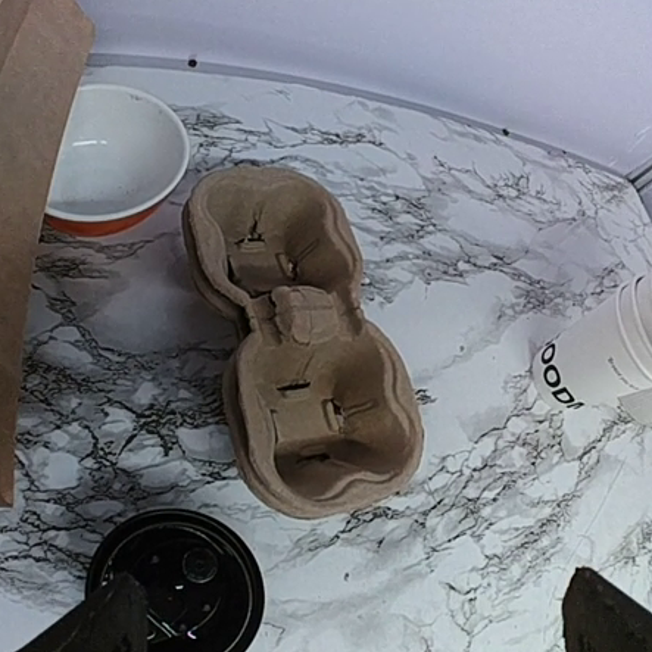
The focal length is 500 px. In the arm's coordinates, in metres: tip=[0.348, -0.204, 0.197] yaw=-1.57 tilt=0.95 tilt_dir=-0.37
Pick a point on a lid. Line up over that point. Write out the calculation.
Lid: at (197, 573)
Spot straight below the gripper: (209, 576)
Offset right in the image ≈ -0.006 m
Offset up in the image ≈ 0.001 m
Image right, in the arm's axes = (cos(yaw), sin(yaw)) = (cos(-1.57), sin(-1.57)) = (0.001, -1.000)
Image up, in the arm's axes = (-sin(yaw), cos(yaw)) = (1.000, 0.001)
Move = offset right × image right + offset up × image up = -0.006 × (0.001, -1.000) + 0.001 × (1.000, 0.001) = (0.001, 0.006) m
Goal = tip + move = (0.348, -0.204) + (0.001, 0.006) = (0.349, -0.198) m
Distance to move = √(0.001² + 0.006²) = 0.006 m
Lined up before moving (within 0.02 m)? 0.006 < 0.02, so yes
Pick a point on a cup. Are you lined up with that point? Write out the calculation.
Cup: at (623, 349)
Spot straight below the gripper: (209, 576)
Offset right in the image ≈ 0.266 m
Offset up in the image ≈ 0.143 m
Image right, in the arm's axes = (cos(yaw), sin(yaw)) = (cos(-1.57), sin(-1.57)) = (0.001, -1.000)
Image up, in the arm's axes = (-sin(yaw), cos(yaw)) = (1.000, 0.001)
Move = offset right × image right + offset up × image up = 0.266 × (0.001, -1.000) + 0.143 × (1.000, 0.001) = (0.143, -0.266) m
Goal = tip + move = (0.348, -0.204) + (0.143, -0.266) = (0.491, -0.470) m
Distance to move = √(0.143² + (-0.266)²) = 0.302 m
Lined up (within 0.02 m)? 0.302 ≥ 0.02, so no
